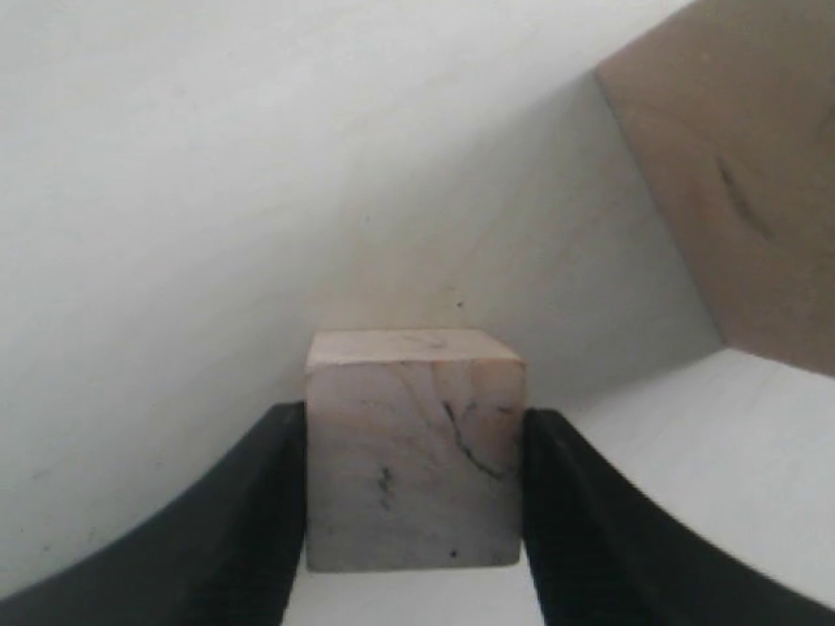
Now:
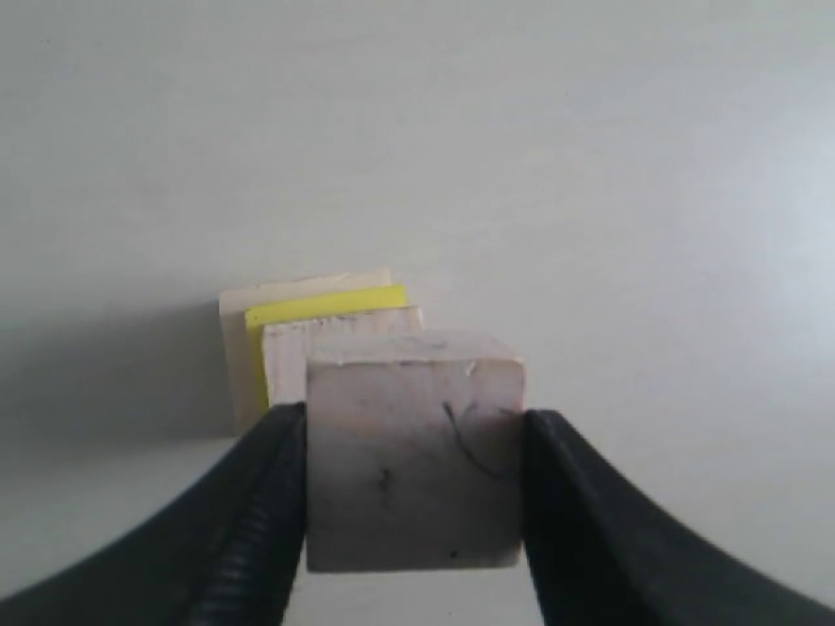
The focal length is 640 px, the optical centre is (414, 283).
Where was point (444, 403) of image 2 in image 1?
moved
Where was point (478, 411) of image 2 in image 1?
moved
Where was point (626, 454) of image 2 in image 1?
out of view
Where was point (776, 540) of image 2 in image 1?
out of view
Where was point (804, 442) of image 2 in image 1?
out of view
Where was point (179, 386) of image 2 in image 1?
[554, 293]
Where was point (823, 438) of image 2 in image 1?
out of view
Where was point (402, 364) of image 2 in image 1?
moved
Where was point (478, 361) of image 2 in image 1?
moved
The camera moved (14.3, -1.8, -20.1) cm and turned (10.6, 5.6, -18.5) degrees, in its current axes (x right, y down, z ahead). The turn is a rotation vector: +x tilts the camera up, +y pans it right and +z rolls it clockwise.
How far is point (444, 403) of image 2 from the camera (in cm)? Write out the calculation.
In image 1: it moved, so can't triangulate
Depth ≈ 11.1 cm
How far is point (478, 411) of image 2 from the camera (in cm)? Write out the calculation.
In image 1: it moved, so can't triangulate
Depth ≈ 11.2 cm
